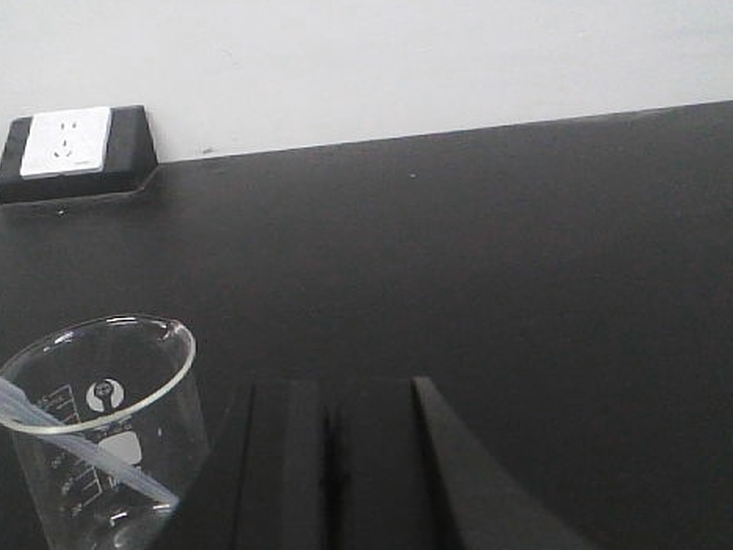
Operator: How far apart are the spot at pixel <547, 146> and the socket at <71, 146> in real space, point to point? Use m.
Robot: Around 0.473 m.
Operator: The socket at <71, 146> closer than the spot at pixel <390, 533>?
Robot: Nope.
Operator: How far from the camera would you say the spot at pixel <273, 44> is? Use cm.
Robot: Around 78.0 cm.
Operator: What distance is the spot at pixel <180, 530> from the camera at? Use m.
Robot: Around 0.082 m.
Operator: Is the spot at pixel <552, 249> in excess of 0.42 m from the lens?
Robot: Yep.
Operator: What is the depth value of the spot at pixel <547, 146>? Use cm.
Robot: Around 73.9 cm.
